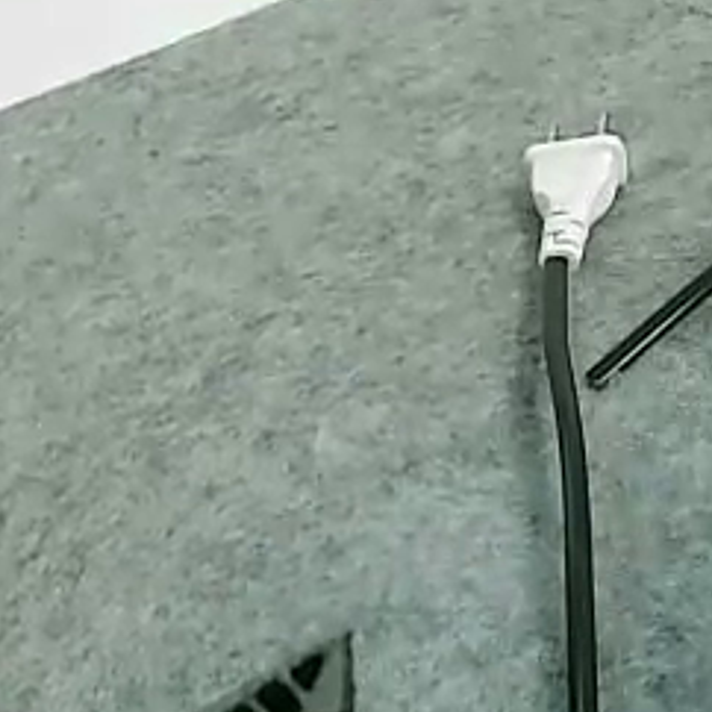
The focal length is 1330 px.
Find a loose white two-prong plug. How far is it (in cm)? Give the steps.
Location: (572, 186)
Edges: (533, 198), (621, 185)
Apparent size = √((621 − 533)² + (198 − 185)²) = 89 px
Real size ≈ 2.1 cm
Depth = focal length × real size ÷ apparent size = 1330 × 2.1 ÷ 89 = 31.4 cm
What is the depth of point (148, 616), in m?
0.267
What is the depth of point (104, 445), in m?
0.307
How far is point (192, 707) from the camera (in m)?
0.249
